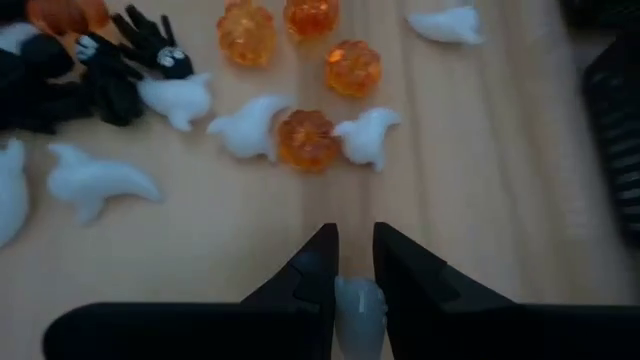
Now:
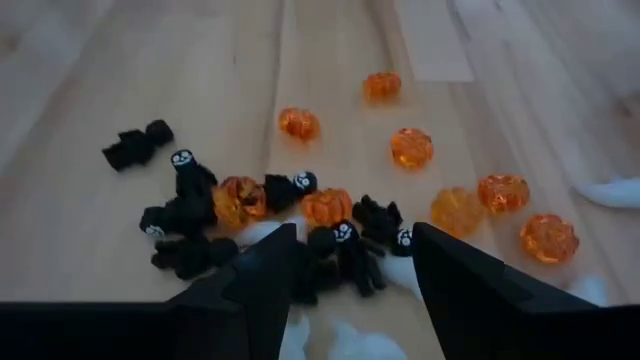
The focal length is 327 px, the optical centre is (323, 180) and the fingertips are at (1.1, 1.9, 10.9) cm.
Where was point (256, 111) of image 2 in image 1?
out of view
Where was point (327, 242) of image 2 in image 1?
[45, 54]
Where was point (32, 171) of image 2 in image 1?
out of view
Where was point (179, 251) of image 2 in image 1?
out of view
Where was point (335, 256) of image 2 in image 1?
[75, 76]
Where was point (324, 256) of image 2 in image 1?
[55, 75]
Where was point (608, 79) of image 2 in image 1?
out of view
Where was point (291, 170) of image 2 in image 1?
out of view
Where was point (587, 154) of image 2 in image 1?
out of view
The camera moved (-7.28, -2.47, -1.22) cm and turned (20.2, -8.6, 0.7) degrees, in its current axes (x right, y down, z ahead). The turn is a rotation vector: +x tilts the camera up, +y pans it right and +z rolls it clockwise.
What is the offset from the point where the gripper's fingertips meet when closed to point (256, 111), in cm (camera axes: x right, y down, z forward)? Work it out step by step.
Match in image 1: out of view, so can't triangulate
Depth ~ 20.1 cm
Right of the camera = (x - centre x) * depth / focal length = (256 - 323) * 20.1 / 327 = -4.1 cm
Down from the camera = (y - centre y) * depth / focal length = (111 - 180) * 20.1 / 327 = -4.2 cm
From the fingertips = (right, down, depth) - fingertips = (-4.1, -4.2, 20.1) - (1.1, 1.9, 10.9) = (-5.2, -6.1, 9.2) cm
Would the fingertips close on that exact spot? no
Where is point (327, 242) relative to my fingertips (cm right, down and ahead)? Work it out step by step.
Match in image 1: (45, 54)
Lens distortion: small
With the camera's turn undone = (45, 54) rotated by (-20.2, 8.6, -0.7) degrees = (133, 184)
Shift in x = 133 - 327 = -194 px
Pixels from centre = 133 - 323 = -190 px
Depth = (focal length * move right - pixels from centre * move ahead) / shift = (327 * (-7.28) - (-190) * (-1.22)) / (-194) = (-2380.56 - 231.8) / (-194) = -2612.36 / (-194) = 13.5 cm
Right of the camera = (x - centre x) * depth / focal length = (327 - 323) * 13.5 / 327 = 0.2 cm
Down from the camera = (y - centre y) * depth / focal length = (242 - 180) * 13.5 / 327 = 2.6 cm
From the fingertips = (right, down, depth) - fingertips = (0.2, 2.6, 13.5) - (1.1, 1.9, 10.9) = (-0.9, 0.7, 2.6) cm
Would the fingertips close on that exact spot? no
